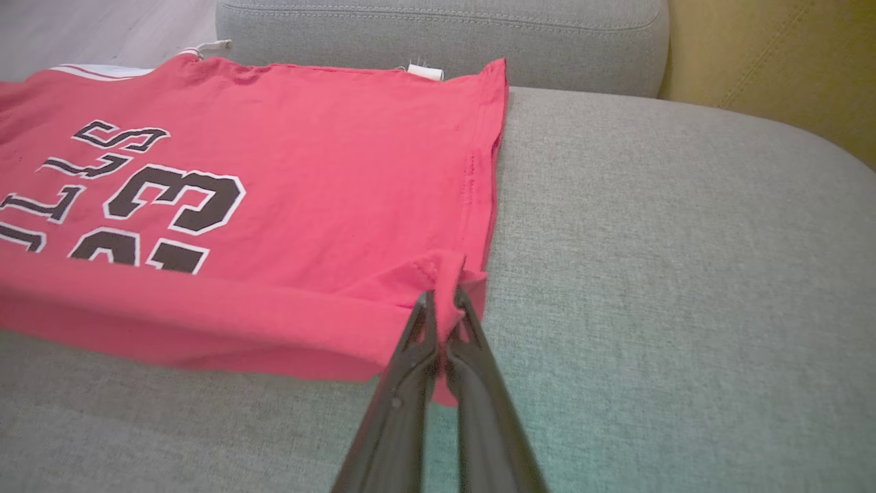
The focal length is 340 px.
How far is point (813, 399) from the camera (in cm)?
14.3
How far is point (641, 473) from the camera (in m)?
0.131
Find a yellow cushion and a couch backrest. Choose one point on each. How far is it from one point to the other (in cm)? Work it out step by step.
Yellow cushion: pixel (774, 61), depth: about 27.7 cm
Couch backrest: pixel (439, 35), depth: about 35.4 cm
Offset in the image plane: about 30.1 cm
Depth offset = 35.4 - 27.7 = 7.7 cm
Distance = sqrt(offset in the image plane^2 + depth offset^2) = sqrt(30.1^2 + 7.7^2) = 31.1 cm
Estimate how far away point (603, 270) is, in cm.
16.9
